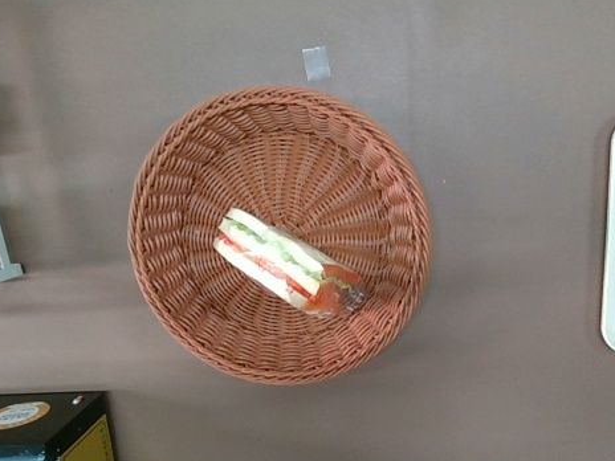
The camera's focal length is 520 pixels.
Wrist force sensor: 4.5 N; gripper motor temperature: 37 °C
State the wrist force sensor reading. 4.5 N
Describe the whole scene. A round brown woven basket sits on a plain grey-brown surface, with a wrapped sandwich lying inside it. A small piece of silvery tape is stuck to the surface above the basket. Parts of other objects show at the edges, including a black and yellow box at the lower left and a white object at the right.
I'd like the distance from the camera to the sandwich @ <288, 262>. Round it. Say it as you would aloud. forty-six centimetres
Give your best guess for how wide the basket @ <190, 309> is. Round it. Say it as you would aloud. thirty centimetres
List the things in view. There is a woven basket, a sandwich, a small piece of tape, part of a black and yellow box, a pale grey object at the left edge and a white object at the right edge.
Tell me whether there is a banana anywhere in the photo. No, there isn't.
